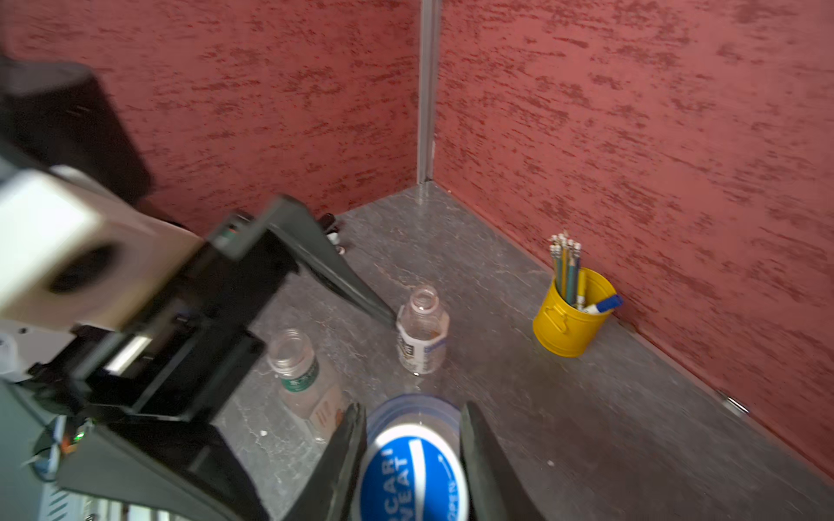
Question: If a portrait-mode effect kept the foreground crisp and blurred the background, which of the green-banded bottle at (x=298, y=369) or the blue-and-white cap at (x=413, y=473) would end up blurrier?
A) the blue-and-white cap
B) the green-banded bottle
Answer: B

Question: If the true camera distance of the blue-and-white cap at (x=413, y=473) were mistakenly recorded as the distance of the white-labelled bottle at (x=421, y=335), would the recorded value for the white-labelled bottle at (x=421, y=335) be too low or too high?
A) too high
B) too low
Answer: B

